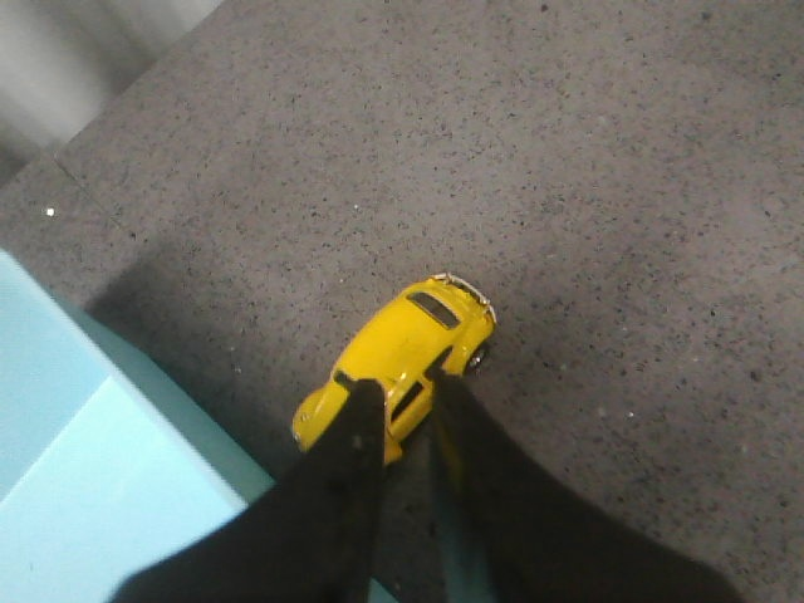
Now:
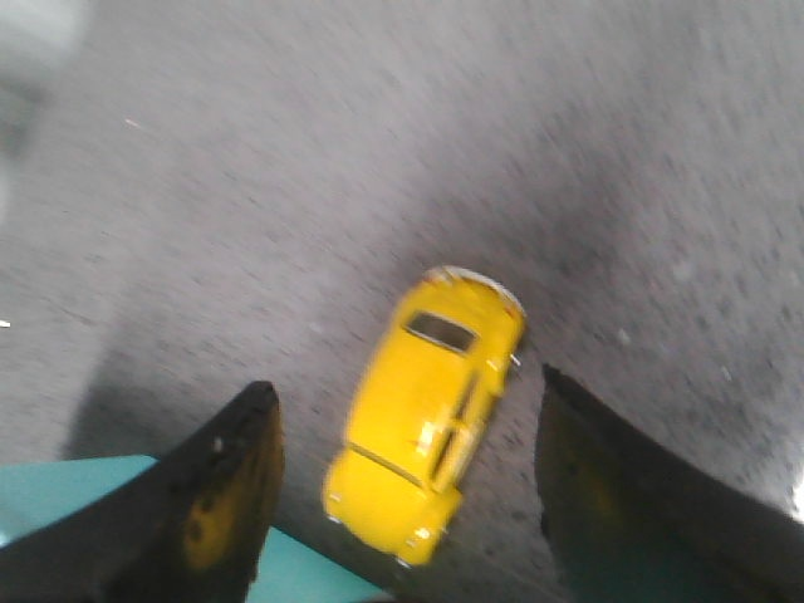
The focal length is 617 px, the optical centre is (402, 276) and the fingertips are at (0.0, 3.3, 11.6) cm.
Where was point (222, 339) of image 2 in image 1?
[243, 280]
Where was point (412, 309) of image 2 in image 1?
[414, 289]
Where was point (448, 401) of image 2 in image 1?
[425, 359]
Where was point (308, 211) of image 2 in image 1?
[349, 203]
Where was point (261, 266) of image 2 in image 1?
[297, 234]
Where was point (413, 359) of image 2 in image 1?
[408, 320]
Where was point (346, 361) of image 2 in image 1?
[341, 326]
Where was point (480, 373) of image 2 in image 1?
[453, 350]
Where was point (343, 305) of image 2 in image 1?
[353, 283]
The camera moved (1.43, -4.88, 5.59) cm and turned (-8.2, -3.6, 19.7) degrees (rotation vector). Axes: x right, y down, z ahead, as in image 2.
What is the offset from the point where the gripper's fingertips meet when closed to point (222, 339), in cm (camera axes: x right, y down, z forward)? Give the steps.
Same point in image 1: (243, 280)
Lens distortion: small
Without the rotation = (243, 280) rotated by (8.2, 3.6, -19.7) degrees = (278, 240)
Shift in y = 240 − 339 = -99 px
Pixels from centre = 240 − 276 = -36 px
Depth = (focal length × move down − pixels from centre × move ahead) ÷ shift = (617 × (-4.88) − (-36) × 5.59) ÷ (-99) = (-3010.96 − (-201.24)) ÷ (-99) = -2809.72 ÷ (-99) = 28.4 cm
Right of the camera = (x − centre x) × depth ÷ focal length = (222 − 402) × 28.4 ÷ 617 = -8.3 cm
Down from the camera = (y − centre y) × depth ÷ focal length = (339 − 276) × 28.4 ÷ 617 = 2.9 cm
From the fingertips = (right, down, depth) − fingertips = (-8.3, 2.9, 28.4) − (0.0, 3.3, 11.6) = (-8.3, -0.4, 16.8) cm
Is that point where the fingertips would close? no
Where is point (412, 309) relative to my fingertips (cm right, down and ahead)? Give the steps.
Same point in image 1: (414, 289)
Lens distortion: small
Without the rotation = (414, 289) rotated by (8.2, 3.6, -19.7) degrees = (441, 190)
Shift in y = 190 − 309 = -119 px
Pixels from centre = 190 − 276 = -86 px
Depth = (focal length × move down − pixels from centre × move ahead) ÷ shift = (617 × (-4.88) − (-86) × 5.59) ÷ (-119) = (-3010.96 − (-480.74)) ÷ (-119) = -2530.22 ÷ (-119) = 21.3 cm
Right of the camera = (x − centre x) × depth ÷ focal length = (412 − 402) × 21.3 ÷ 617 = 0.3 cm
Down from the camera = (y − centre y) × depth ÷ focal length = (309 − 276) × 21.3 ÷ 617 = 1.1 cm
From the fingertips = (right, down, depth) − fingertips = (0.3, 1.1, 21.3) − (0.0, 3.3, 11.6) = (0.3, -2.2, 9.7) cm
Is that point where the fingertips would close? no
